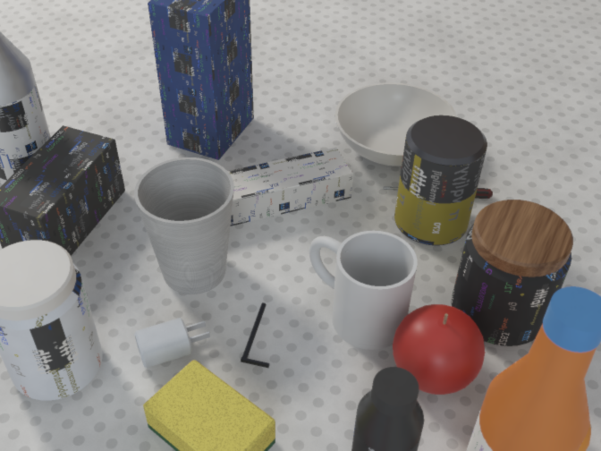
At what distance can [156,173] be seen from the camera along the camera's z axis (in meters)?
0.66

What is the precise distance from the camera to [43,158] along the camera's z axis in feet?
2.35

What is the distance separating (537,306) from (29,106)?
0.51m

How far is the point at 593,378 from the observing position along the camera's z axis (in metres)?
0.63

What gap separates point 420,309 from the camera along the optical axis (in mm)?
604

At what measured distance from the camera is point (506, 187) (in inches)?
31.64

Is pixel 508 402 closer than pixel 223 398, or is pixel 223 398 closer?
pixel 508 402

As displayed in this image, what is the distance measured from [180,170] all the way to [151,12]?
17.6 cm

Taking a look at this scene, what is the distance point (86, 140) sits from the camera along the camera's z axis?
73.7 cm

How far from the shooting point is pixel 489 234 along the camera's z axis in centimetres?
60.3

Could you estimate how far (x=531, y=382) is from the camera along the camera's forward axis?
0.42 m

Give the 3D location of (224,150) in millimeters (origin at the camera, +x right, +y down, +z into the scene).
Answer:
(-87, -84, 833)

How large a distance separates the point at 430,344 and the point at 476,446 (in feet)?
0.37

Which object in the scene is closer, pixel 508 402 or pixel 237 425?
pixel 508 402

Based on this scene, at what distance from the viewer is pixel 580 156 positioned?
2.769 ft

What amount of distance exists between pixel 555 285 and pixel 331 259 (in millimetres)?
213

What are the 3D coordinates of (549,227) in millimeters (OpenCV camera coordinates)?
(202, 2, 609)

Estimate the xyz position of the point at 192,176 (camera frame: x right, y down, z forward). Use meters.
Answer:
(-0.099, -0.045, 0.676)

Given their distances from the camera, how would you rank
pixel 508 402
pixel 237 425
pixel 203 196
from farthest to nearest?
pixel 203 196 > pixel 237 425 > pixel 508 402

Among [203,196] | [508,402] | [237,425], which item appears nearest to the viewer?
[508,402]

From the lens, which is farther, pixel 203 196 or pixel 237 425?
pixel 203 196

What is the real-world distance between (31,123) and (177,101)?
154mm

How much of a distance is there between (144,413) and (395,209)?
1.049ft
